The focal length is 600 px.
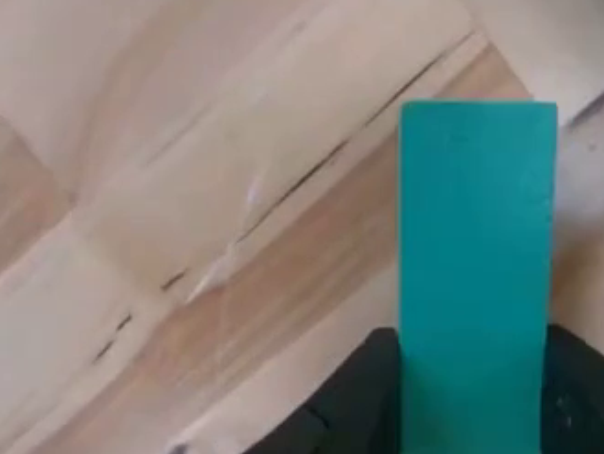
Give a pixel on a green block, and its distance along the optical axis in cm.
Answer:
[478, 302], 9.1 cm

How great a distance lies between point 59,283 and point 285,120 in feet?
0.18

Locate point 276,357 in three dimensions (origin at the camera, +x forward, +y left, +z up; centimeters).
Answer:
(12.0, 0.5, -2.6)

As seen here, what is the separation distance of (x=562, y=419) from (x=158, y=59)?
9.3cm

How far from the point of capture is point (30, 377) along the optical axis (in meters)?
0.13

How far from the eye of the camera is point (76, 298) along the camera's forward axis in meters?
0.13

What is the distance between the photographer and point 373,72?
0.11 metres

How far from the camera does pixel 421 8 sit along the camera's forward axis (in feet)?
0.35

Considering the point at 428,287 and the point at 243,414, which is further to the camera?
the point at 243,414

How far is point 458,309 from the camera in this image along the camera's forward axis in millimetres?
91

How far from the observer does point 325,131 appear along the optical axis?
4.46 inches

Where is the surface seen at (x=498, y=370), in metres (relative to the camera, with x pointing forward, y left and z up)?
(0.091, -0.031, -0.023)

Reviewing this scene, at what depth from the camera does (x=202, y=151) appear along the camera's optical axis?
4.64 inches

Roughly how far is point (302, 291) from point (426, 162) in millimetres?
40

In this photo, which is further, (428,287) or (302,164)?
(302,164)

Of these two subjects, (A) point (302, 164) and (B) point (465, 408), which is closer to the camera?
(B) point (465, 408)

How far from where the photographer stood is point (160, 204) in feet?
0.40

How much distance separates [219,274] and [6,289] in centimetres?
4.3
